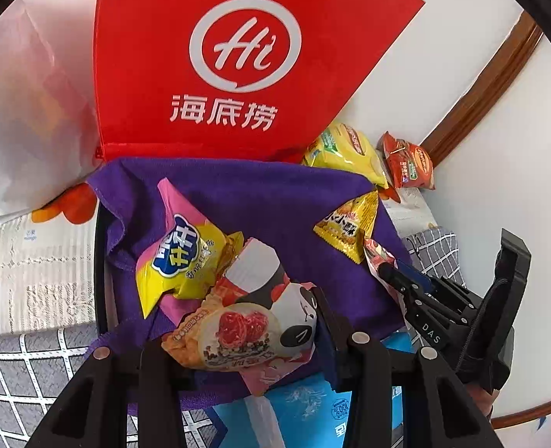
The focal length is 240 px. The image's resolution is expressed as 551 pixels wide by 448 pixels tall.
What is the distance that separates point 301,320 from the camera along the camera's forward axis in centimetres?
8.2

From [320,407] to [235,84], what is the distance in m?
0.245

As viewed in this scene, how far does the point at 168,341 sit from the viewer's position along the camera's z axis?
0.066m

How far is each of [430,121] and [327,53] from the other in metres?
0.483

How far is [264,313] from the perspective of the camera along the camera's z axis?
7.6 centimetres

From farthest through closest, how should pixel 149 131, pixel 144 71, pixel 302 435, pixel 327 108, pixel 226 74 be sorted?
pixel 327 108 → pixel 149 131 → pixel 226 74 → pixel 144 71 → pixel 302 435

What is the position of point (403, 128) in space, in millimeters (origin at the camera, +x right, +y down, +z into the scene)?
(302, -225, 465)

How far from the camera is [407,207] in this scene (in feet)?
1.378

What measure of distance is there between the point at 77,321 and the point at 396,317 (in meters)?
0.313

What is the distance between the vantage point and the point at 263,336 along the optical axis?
0.073m

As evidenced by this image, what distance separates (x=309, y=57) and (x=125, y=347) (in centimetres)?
25.5

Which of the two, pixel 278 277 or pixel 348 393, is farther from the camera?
pixel 348 393

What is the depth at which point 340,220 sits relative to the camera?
0.883 ft

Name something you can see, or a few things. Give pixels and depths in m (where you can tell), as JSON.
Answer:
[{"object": "white plastic bag", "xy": [17, 118]}, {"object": "pink-and-yellow snack bag", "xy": [179, 249], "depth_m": 0.130}, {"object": "panda-printed snack pack", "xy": [268, 312], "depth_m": 0.077}]

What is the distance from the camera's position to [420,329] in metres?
0.154

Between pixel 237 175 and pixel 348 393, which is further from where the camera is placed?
pixel 237 175

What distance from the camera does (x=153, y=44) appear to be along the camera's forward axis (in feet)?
0.364

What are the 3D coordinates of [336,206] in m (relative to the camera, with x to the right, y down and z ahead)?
(0.080, -0.023, 0.305)
